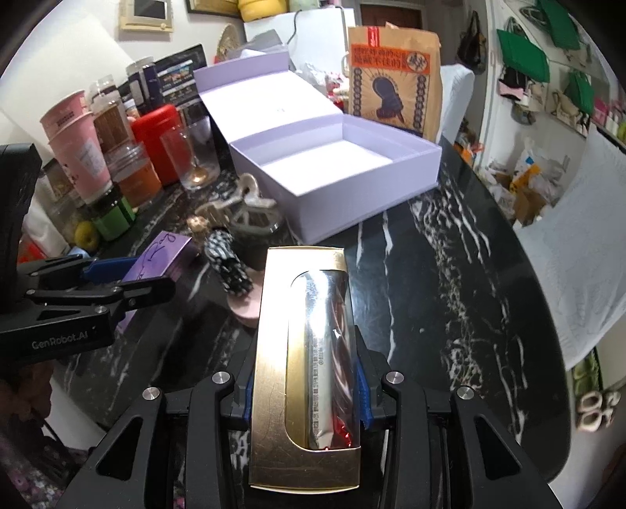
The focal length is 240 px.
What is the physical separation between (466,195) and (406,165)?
120 millimetres

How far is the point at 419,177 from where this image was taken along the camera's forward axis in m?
0.264

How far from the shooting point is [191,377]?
15.9 cm

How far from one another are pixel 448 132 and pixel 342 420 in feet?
2.409

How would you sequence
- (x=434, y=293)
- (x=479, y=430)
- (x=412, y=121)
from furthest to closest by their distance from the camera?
(x=412, y=121) > (x=434, y=293) > (x=479, y=430)

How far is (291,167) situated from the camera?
357 mm

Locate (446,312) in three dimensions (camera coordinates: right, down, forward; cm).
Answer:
(11.3, 3.7, 17.2)

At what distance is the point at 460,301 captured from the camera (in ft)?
0.579

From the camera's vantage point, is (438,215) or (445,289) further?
(438,215)

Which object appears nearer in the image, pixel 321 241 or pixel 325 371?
pixel 325 371

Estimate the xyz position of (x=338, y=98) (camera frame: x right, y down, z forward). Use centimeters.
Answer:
(8.1, -45.4, 53.2)

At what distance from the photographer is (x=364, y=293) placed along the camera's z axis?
19.5cm

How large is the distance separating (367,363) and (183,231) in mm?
289

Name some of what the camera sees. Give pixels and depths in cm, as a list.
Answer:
- printed paper bag [391,78]: 28.7 cm
- gold box [303,364]: 8.0 cm

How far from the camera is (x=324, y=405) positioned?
0.071 meters

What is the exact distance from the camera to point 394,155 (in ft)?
1.101

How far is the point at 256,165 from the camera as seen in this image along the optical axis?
25.3 centimetres

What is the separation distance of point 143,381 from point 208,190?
297 millimetres
